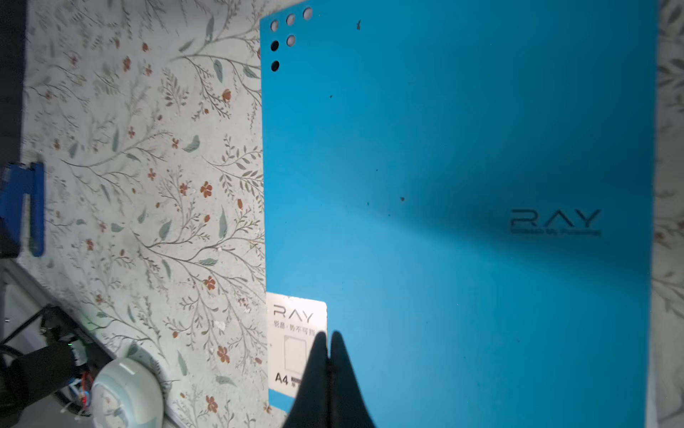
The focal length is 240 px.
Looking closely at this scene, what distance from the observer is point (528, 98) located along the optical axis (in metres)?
0.136

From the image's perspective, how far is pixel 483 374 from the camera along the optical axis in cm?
15.0

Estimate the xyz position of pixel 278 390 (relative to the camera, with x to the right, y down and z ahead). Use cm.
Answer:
(-4.4, 14.5, 20.5)

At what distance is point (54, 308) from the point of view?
15.78 inches

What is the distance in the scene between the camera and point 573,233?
0.131 m

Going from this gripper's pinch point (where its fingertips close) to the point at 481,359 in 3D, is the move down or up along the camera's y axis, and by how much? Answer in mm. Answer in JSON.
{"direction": "down", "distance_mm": 38}

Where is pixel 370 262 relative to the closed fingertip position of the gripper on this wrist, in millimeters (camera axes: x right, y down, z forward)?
(30, -14, 78)

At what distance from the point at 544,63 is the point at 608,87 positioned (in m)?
0.032

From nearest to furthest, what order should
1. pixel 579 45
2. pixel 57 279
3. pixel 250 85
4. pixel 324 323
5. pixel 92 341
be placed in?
1. pixel 579 45
2. pixel 324 323
3. pixel 250 85
4. pixel 92 341
5. pixel 57 279

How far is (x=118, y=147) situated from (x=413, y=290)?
0.388 meters

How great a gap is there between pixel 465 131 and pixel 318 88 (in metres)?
0.105

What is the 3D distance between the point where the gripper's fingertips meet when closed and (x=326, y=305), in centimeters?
9.4

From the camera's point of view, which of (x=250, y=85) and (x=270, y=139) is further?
(x=250, y=85)

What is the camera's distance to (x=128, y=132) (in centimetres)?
30.4

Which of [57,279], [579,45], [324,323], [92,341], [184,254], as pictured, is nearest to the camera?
[579,45]

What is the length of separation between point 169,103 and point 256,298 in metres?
0.225

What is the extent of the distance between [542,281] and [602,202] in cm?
4.9

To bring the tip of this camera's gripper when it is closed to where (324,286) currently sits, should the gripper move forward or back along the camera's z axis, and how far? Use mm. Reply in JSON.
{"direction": "forward", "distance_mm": 92}

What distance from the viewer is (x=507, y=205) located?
0.141m

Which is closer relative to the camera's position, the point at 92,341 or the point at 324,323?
the point at 324,323

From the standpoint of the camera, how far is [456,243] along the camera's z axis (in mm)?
152

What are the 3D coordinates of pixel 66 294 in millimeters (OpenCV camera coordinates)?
(-431, 132, 393)

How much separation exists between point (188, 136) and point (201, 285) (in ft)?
0.505

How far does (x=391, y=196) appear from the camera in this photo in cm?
16.4

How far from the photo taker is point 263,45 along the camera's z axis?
0.196 m

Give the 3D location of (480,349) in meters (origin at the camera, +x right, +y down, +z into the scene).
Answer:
(0.095, 0.083, 0.150)

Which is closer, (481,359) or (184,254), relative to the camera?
(481,359)
